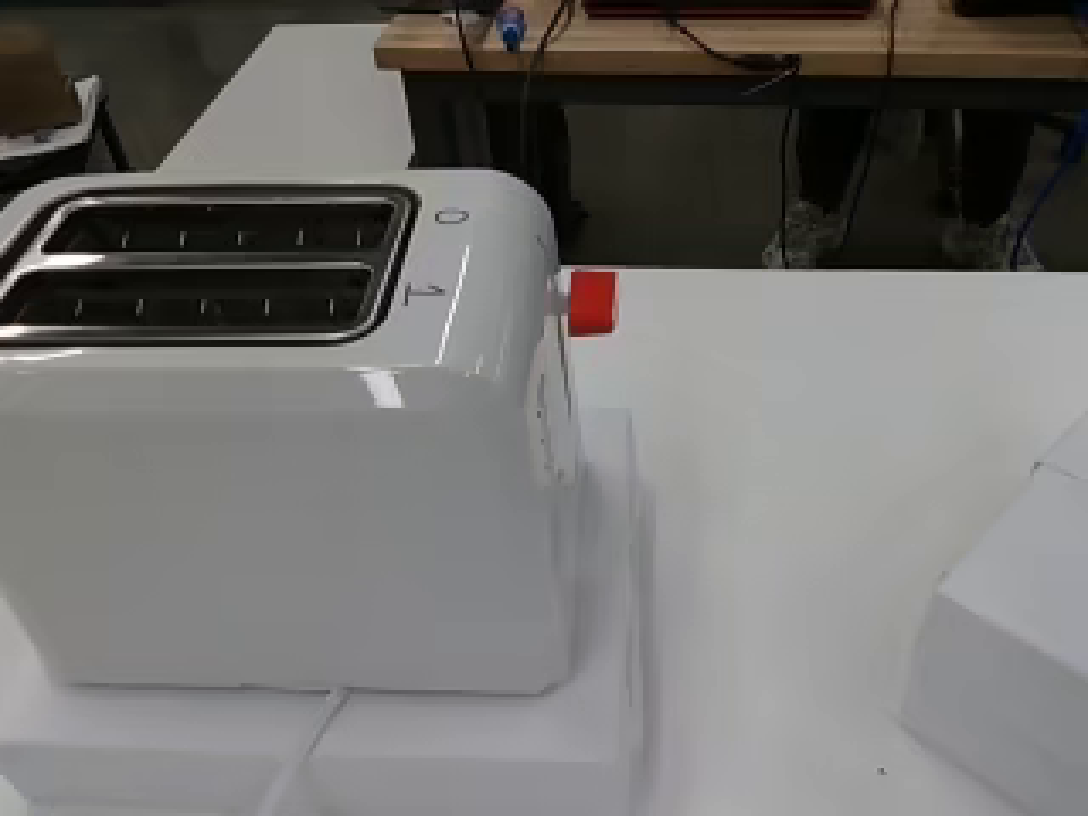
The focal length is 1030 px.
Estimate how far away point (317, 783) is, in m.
0.449
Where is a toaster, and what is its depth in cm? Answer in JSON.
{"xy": [294, 450], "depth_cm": 35.7}
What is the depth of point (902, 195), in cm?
225.5
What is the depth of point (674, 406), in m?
0.661
